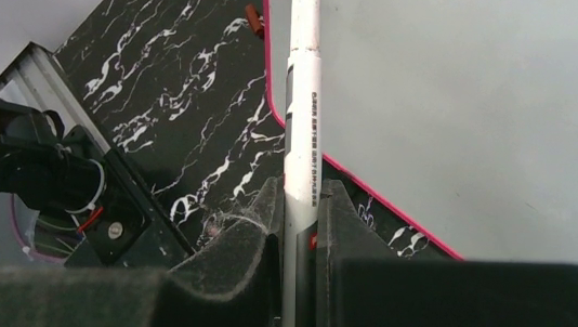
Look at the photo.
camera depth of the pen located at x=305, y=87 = 127 millimetres
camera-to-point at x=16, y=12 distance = 704 millimetres
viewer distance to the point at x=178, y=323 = 40 millimetres
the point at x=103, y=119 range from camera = 623 millimetres
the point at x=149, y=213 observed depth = 537 millimetres
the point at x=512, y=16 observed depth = 232 millimetres
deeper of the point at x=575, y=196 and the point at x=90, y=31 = the point at x=90, y=31
